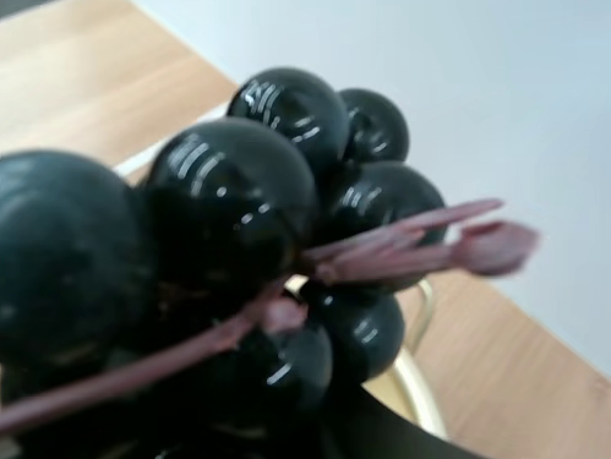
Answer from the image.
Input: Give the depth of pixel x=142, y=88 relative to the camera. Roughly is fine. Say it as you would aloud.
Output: four hundred seventeen millimetres
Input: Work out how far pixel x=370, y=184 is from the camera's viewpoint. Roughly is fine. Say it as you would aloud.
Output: eighty-six millimetres
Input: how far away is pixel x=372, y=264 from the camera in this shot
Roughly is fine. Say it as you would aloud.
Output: eighty millimetres
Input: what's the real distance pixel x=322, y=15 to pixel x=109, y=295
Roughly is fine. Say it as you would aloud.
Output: two hundred eighty-five millimetres
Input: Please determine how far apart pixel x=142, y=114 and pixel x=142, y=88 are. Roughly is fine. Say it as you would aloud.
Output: thirty-four millimetres
